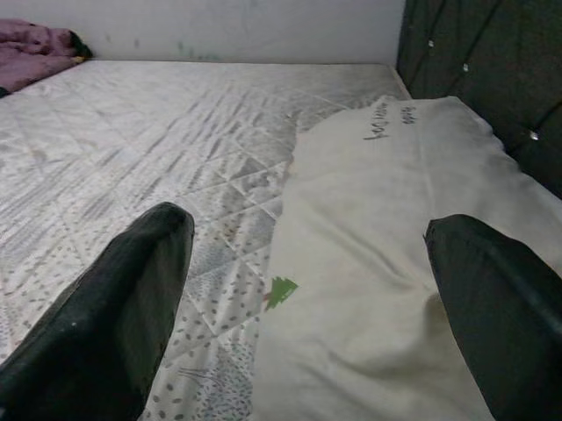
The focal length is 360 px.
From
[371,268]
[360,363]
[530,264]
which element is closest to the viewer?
[530,264]

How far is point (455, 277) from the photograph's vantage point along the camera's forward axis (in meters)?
0.089

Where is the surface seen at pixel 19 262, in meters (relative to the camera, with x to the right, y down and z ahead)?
(-0.399, 0.085, 0.539)

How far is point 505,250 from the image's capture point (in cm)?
7.6

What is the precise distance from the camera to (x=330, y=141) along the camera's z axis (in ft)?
1.785

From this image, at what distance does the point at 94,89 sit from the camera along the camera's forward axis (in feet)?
3.931

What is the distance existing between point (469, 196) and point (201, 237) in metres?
0.394

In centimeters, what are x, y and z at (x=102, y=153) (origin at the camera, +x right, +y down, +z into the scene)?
(-41.8, -12.5, 82.4)

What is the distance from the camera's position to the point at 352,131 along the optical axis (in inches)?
21.01

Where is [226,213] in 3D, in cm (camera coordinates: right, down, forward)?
(-9.8, 1.2, 63.3)

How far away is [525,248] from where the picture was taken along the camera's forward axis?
0.077 metres

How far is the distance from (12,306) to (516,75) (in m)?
0.762

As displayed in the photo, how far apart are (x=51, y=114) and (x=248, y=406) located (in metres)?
1.035

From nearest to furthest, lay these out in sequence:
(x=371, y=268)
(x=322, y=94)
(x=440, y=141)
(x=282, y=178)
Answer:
(x=371, y=268) → (x=440, y=141) → (x=282, y=178) → (x=322, y=94)

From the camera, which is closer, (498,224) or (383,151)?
(498,224)

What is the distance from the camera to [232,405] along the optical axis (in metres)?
0.368

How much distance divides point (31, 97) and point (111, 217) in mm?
819

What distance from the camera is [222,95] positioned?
44.34 inches

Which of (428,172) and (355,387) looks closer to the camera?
(355,387)

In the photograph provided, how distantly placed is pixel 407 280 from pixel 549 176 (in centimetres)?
27.1

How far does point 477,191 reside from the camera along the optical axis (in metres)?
0.362

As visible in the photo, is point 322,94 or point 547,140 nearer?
point 547,140

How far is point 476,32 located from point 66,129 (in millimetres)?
977
